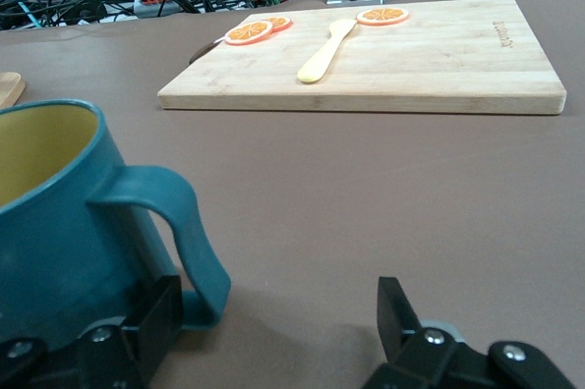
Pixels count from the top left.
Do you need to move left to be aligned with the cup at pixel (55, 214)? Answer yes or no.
yes
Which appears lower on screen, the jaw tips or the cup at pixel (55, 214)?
the jaw tips
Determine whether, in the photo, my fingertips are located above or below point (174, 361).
above
